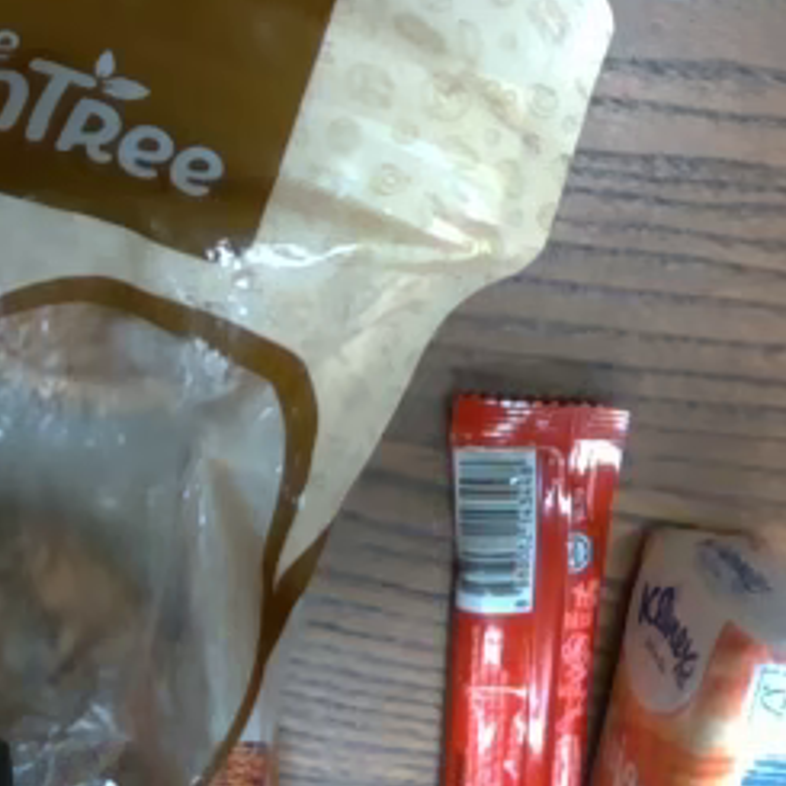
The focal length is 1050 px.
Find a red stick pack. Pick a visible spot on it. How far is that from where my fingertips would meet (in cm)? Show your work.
Where the fingertips would meet: at (527, 765), depth ≈ 9.5 cm
Red stick pack: at (530, 447), depth ≈ 19.6 cm
Ahead = object depth - fingertip depth = 19.6 - 9.5 = 10.1 cm
Right of the fingertips ≈ 0.0 cm
Down from the fingertips ≈ -2.4 cm
Total distance = √(ahead² + right² + down²) = √(10.1² + 0.0² + (-2.4)²) = 10.4 cm
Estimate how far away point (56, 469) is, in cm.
17.0
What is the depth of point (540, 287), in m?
0.198
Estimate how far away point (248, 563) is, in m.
0.188
